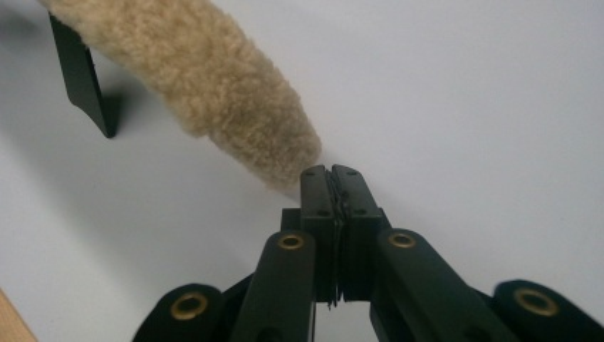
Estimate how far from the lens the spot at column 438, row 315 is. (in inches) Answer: 2.0 in
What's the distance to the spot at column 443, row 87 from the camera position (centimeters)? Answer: 22.9 cm
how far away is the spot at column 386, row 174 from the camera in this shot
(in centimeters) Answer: 19.3 cm
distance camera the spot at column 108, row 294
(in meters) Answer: 0.157 m
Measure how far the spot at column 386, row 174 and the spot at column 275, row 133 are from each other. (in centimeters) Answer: 11.0 cm
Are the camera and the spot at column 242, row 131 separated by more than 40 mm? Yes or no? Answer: Yes
